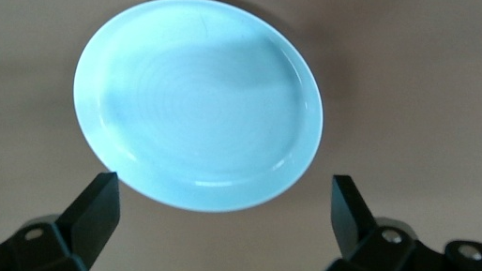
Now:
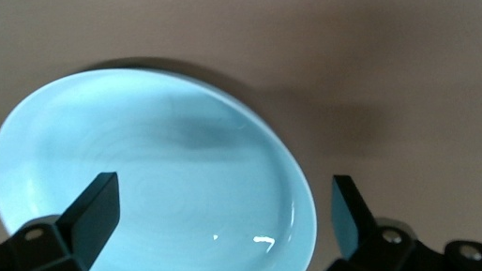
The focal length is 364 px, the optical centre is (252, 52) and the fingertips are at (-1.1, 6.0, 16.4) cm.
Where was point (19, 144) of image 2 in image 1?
[91, 75]
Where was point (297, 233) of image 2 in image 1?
[306, 130]
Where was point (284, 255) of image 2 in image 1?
[297, 148]
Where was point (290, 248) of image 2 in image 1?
[301, 144]
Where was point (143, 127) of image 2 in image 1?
[188, 56]
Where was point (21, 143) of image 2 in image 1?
[92, 74]
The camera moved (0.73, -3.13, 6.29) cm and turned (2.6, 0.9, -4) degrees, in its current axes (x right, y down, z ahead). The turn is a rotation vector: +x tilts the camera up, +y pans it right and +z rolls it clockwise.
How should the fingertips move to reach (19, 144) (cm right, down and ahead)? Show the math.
Match in image 1: (91, 75)
Lens distortion: small
Without the rotation = (91, 75) rotated by (-2.6, -0.9, 4) degrees = (82, 80)
Shift in y = 80 - 144 = -64 px
Pixels from centre = 80 - 52 = 28 px
Depth = (focal length * move down - pixels from centre * move ahead) / shift = (364 * (-3.13) - 28 * 6.29) / (-64) = (-1139.32 - 176.12) / (-64) = -1315.44 / (-64) = 20.6 cm
Right of the camera ~ -13.4 cm
Down from the camera ~ 5.3 cm
Offset = (right, down, depth) - fingertips = (-13.4, 5.3, 20.6) - (-1.1, 6.0, 16.4) = (-12.3, -0.7, 4.2) cm
Between the fingers? no
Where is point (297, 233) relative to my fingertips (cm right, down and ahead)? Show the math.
Match in image 1: (306, 130)
Lens distortion: small
Without the rotation = (306, 130) rotated by (-2.6, -0.9, 4) degrees = (295, 151)
Shift in y = 151 - 233 = -82 px
Pixels from centre = 151 - 52 = 99 px
Depth = (focal length * move down - pixels from centre * move ahead) / shift = (364 * (-3.13) - 99 * 6.29) / (-82) = (-1139.32 - 622.71) / (-82) = -1762.03 / (-82) = 21.5 cm
Right of the camera = (x - centre x) * depth / focal length = (297 - 252) * 21.5 / 364 = 2.7 cm
Down from the camera = (y - centre y) * depth / focal length = (233 - 52) * 21.5 / 364 = 10.7 cm
Offset = (right, down, depth) - fingertips = (2.7, 10.7, 21.5) - (-1.1, 6.0, 16.4) = (3.8, 4.7, 5.1) cm
Between the fingers? no
